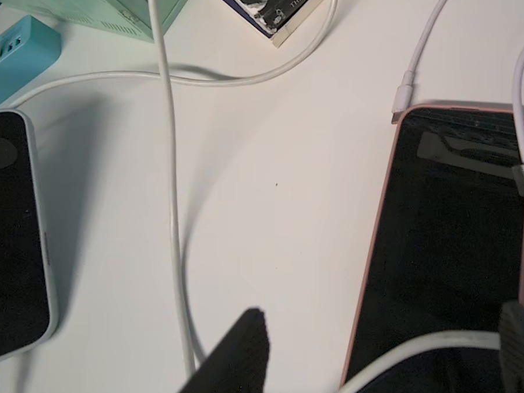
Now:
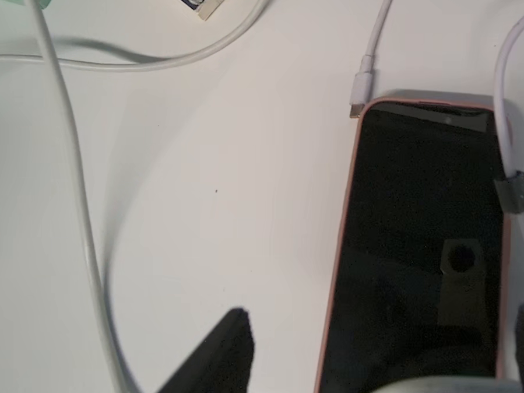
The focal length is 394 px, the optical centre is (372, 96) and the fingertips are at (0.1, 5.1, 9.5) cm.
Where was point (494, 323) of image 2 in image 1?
[513, 301]
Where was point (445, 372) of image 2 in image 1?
[461, 328]
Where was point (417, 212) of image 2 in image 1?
[445, 202]
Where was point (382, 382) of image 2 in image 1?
[405, 339]
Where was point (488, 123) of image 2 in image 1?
[511, 124]
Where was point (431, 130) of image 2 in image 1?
[461, 133]
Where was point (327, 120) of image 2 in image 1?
[370, 130]
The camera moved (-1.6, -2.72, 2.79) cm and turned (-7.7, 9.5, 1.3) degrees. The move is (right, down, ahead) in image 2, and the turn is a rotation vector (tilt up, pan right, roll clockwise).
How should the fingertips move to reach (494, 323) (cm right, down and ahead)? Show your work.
Same point in image 1: (513, 301)
Lens distortion: small
With the camera's turn undone = (513, 301) rotated by (7.7, -9.5, -1.3) degrees = (441, 229)
Shift in y = 229 - 323 = -94 px
Pixels from centre = 229 - 96 = 133 px
Depth = (focal length * move down - pixels from centre * move ahead) / shift = (394 * (-2.72) - 133 * 2.79) / (-94) = (-1071.68 - 371.07) / (-94) = -1442.75 / (-94) = 15.3 cm
Right of the camera ≈ 4.7 cm
Down from the camera ≈ 8.2 cm
Offset = (right, down, depth) - fingertips = (4.7, 8.2, 15.3) - (0.1, 5.1, 9.5) = (4.6, 3.1, 5.8) cm
Between the fingers? no
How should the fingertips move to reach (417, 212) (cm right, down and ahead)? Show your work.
Same point in image 1: (445, 202)
Lens distortion: small
With the camera's turn undone = (445, 202) rotated by (7.7, -9.5, -1.3) degrees = (379, 145)
Shift in y = 145 - 212 = -67 px
Pixels from centre = 145 - 96 = 49 px
Depth = (focal length * move down - pixels from centre * move ahead) / shift = (394 * (-2.72) - 49 * 2.79) / (-67) = (-1071.68 - 136.71) / (-67) = -1208.39 / (-67) = 18.0 cm
Right of the camera ≈ 2.1 cm
Down from the camera ≈ 5.0 cm
Offset = (right, down, depth) - fingertips = (2.1, 5.0, 18.0) - (0.1, 5.1, 9.5) = (2.0, -0.1, 8.5) cm
Between the fingers? no
